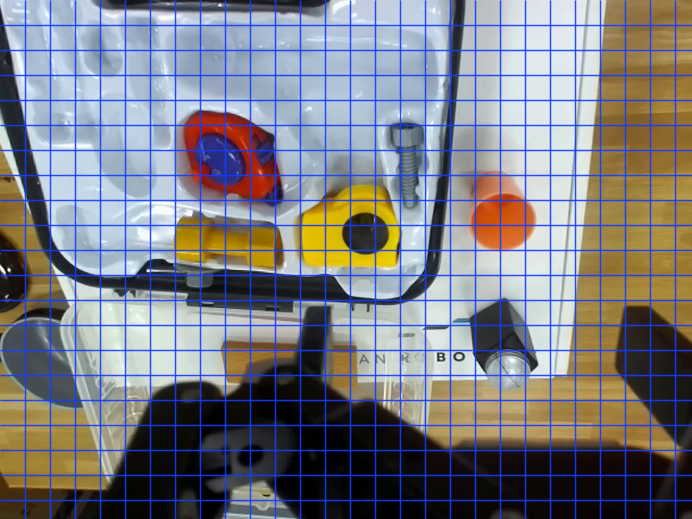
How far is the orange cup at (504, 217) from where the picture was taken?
33.3 centimetres.
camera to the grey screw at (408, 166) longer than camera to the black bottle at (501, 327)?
No.
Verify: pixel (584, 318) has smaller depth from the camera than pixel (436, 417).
Yes.
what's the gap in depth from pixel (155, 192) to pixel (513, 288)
6.2 centimetres.
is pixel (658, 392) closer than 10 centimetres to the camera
No.
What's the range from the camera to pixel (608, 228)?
48.0 centimetres.
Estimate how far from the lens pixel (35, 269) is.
59.2 centimetres.
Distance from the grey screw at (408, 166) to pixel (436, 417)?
40.3 centimetres.
